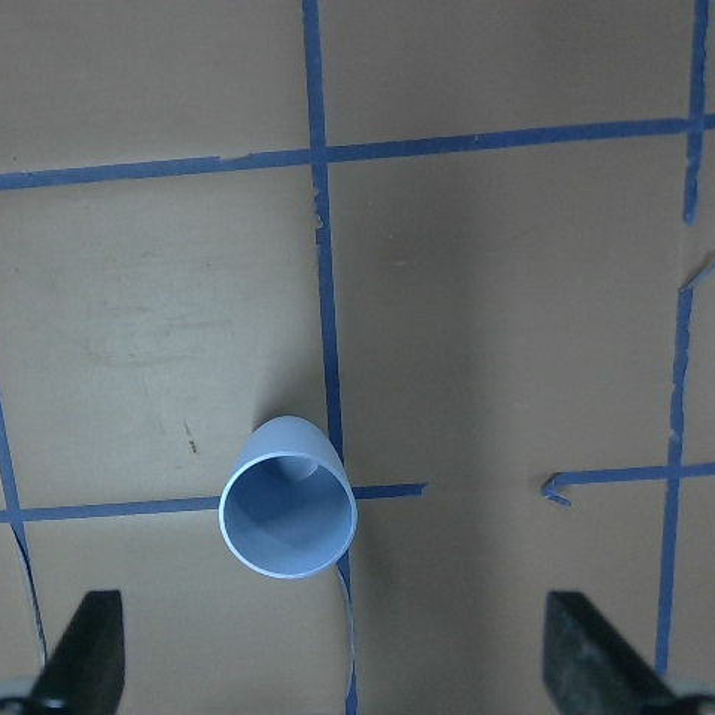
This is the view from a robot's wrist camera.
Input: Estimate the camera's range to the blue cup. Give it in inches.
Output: 18.6 inches
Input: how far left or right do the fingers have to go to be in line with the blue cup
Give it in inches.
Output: left 0.2 inches
